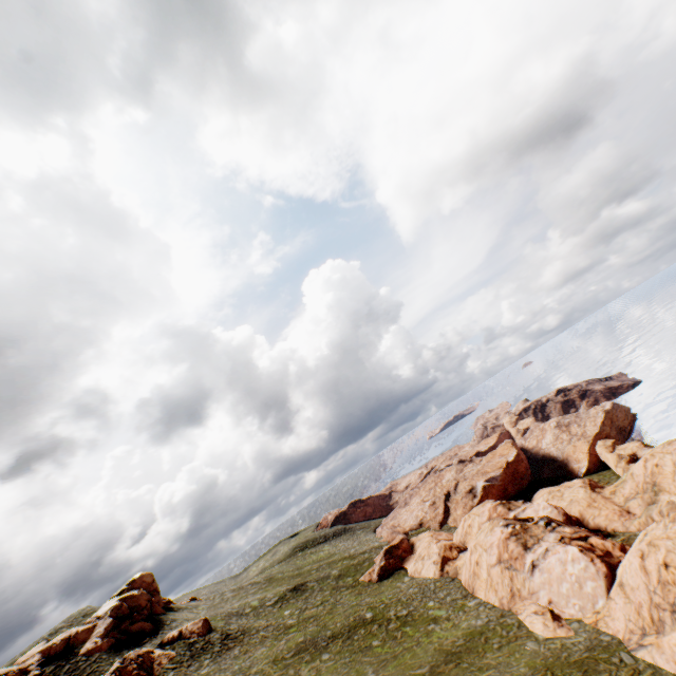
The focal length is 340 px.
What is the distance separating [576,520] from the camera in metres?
44.2

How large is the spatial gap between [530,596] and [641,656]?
1052cm

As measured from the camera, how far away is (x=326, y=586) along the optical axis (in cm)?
5288

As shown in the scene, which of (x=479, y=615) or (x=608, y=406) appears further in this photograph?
(x=608, y=406)

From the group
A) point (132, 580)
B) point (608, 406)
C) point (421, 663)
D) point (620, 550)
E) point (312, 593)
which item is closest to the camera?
point (421, 663)

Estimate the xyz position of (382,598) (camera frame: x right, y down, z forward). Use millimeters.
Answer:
(5487, 31824, 41312)

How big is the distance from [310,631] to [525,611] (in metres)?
23.5

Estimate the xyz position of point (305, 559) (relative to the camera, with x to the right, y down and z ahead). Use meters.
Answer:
(-7.15, 49.10, 75.00)

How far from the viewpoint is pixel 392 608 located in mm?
37906

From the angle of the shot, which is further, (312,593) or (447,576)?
(312,593)

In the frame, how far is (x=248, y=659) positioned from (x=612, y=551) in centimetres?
3737

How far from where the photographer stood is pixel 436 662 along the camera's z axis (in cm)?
2527

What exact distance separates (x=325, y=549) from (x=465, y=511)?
33.3m

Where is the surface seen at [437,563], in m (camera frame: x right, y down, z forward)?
(13.42, 30.32, 45.44)

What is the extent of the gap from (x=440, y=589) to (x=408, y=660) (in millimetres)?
14339

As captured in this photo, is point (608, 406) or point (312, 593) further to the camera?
point (608, 406)

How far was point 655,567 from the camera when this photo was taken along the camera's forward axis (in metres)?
23.0

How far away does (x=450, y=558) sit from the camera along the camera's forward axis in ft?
150

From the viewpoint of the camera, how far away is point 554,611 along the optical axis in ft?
91.1

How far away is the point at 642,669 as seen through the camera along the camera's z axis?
19453 mm

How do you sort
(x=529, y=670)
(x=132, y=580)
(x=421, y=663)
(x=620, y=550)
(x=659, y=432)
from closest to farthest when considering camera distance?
(x=529, y=670), (x=421, y=663), (x=620, y=550), (x=132, y=580), (x=659, y=432)

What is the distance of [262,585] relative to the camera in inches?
2461

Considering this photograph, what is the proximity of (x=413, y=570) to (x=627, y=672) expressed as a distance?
33.2m
